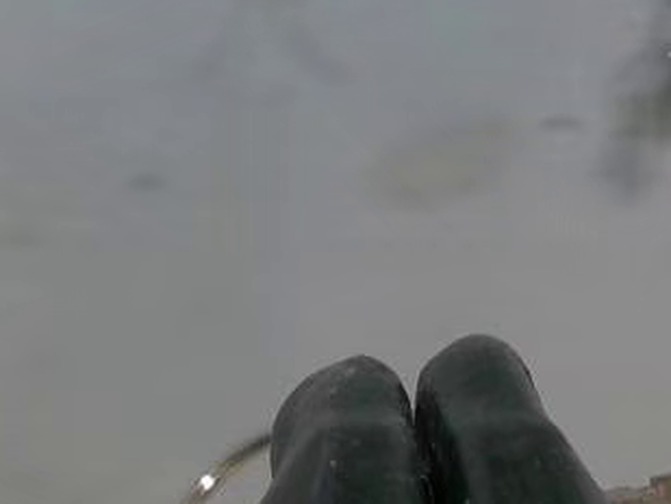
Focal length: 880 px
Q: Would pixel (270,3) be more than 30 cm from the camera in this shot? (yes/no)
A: Yes.
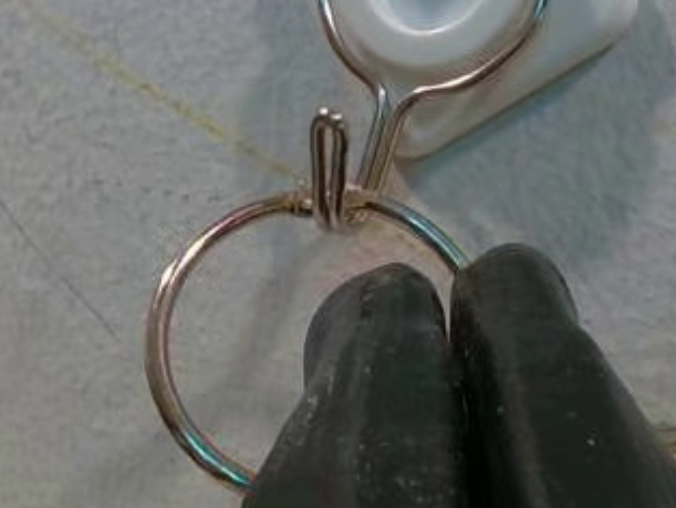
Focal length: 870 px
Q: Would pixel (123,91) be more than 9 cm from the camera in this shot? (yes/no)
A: Yes.
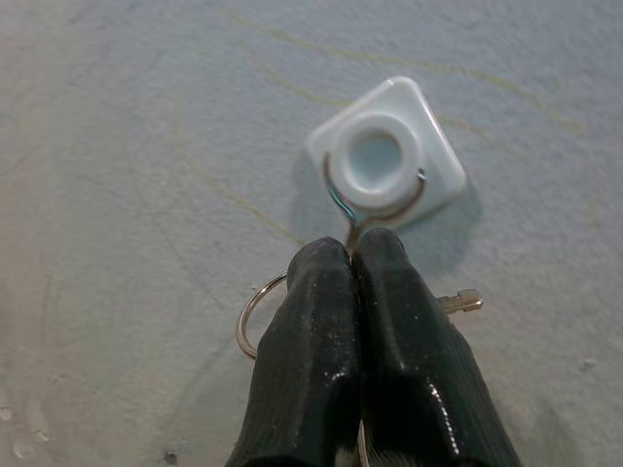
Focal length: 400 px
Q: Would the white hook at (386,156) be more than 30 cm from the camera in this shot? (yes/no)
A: No.
